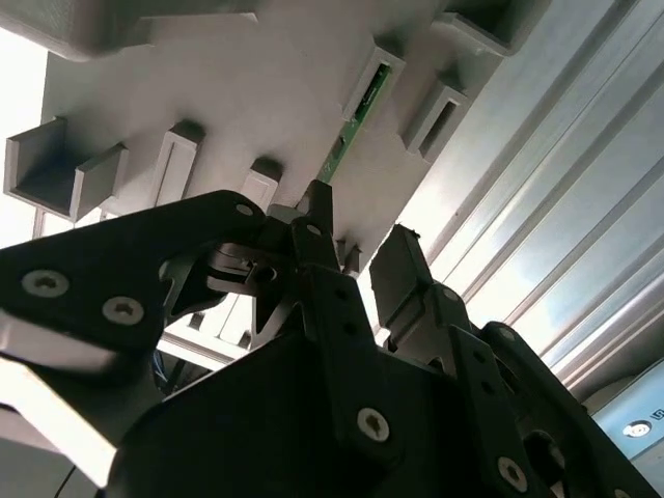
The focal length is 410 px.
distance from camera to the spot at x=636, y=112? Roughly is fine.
About 8 inches from the camera.
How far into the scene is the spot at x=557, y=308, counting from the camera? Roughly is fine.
That's 11 inches.
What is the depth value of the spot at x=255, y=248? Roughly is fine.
Its depth is about 4 inches.
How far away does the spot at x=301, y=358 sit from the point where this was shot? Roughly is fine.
The spot at x=301, y=358 sits about 3 inches away.
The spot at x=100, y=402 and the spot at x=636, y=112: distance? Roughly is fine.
Roughly 10 inches.
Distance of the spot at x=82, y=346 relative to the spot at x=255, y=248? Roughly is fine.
About 2 inches, straight-line.
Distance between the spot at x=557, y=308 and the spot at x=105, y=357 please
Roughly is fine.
Just about 12 inches.
